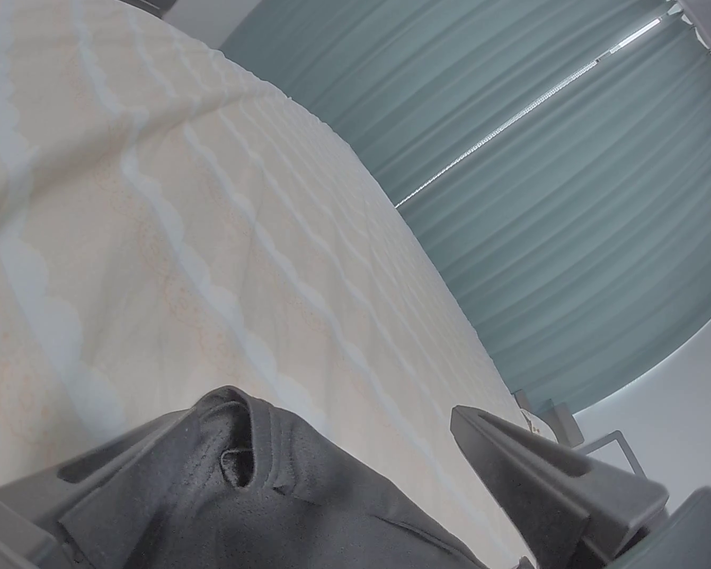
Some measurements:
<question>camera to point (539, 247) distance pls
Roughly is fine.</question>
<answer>49 inches</answer>
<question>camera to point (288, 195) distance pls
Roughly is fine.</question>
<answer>10 inches</answer>
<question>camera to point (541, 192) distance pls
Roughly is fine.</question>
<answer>47 inches</answer>
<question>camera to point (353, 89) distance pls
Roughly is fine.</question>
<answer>50 inches</answer>
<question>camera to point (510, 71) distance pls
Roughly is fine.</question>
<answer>41 inches</answer>
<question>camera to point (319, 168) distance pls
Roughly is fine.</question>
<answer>17 inches</answer>
